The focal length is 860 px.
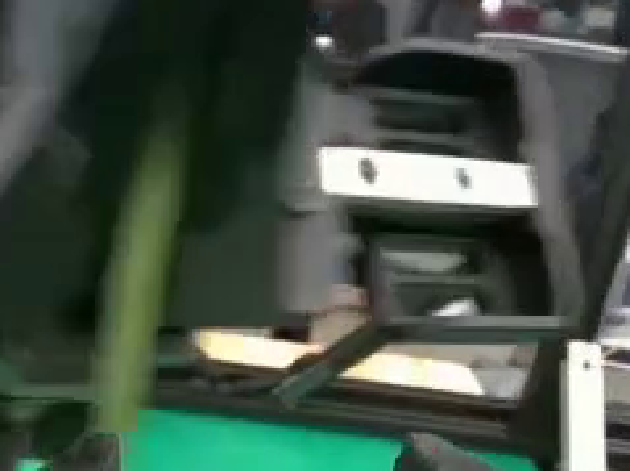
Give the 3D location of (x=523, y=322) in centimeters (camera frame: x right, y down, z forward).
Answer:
(3.6, 1.6, 15.8)

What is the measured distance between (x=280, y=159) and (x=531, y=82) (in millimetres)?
88

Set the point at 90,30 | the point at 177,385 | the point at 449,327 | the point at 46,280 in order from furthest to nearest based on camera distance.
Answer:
the point at 177,385
the point at 449,327
the point at 46,280
the point at 90,30

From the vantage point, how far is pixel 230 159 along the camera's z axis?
3.79 inches

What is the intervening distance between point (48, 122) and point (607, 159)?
642 mm

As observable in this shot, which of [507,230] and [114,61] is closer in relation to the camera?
[114,61]

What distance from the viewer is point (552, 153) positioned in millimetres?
169

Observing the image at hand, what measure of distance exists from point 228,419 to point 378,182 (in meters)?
0.579

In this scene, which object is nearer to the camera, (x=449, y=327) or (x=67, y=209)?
(x=67, y=209)

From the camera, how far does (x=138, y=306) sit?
0.101 metres

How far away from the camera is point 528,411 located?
2.429 feet

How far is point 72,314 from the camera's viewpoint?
11.3cm

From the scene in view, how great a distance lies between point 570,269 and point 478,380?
69.5 cm

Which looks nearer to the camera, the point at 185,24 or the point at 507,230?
the point at 185,24

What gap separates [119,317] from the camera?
10.1 centimetres

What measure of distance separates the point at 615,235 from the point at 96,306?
0.633 metres

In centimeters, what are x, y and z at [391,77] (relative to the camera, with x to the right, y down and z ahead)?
(1.4, -2.9, 16.9)

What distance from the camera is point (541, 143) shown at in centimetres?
16.9

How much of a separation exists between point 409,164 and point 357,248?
1.8 cm

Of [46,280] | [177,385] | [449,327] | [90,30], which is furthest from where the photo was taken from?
[177,385]

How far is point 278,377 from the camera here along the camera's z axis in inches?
29.13

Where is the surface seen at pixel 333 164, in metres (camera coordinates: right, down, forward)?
(0.003, -0.012, 0.151)

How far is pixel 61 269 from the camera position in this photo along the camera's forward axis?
0.104 meters
